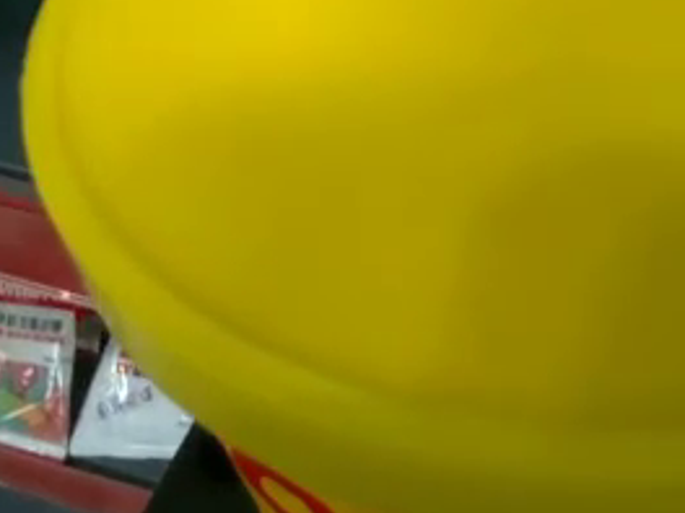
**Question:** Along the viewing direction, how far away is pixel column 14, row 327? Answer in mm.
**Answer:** Roughly 749 mm

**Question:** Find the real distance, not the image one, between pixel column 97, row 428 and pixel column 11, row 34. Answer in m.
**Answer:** Roughly 0.414 m

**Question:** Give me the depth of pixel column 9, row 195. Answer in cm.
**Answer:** Roughly 33.1 cm

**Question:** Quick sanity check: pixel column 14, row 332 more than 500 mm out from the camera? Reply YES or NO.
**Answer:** YES

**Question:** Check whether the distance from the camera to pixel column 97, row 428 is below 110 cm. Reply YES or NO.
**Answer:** YES

